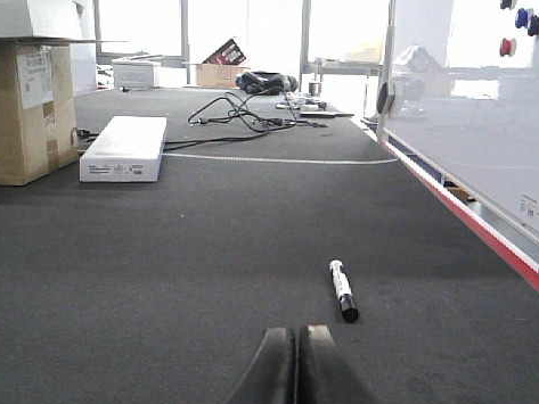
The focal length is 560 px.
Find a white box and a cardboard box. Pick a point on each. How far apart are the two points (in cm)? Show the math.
White box: pixel (125, 154), depth ≈ 110.3 cm
Cardboard box: pixel (3, 123), depth ≈ 97.0 cm
Offset across the image ≈ 17.0 cm
Depth offset = 110.3 − 97.0 = 13.3 cm
Distance = √(offset across the image² + depth offset²) = √(17.0² + 13.3²) = 21.6 cm
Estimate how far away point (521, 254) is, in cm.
78.3
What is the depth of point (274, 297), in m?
0.622
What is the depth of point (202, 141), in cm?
152.8
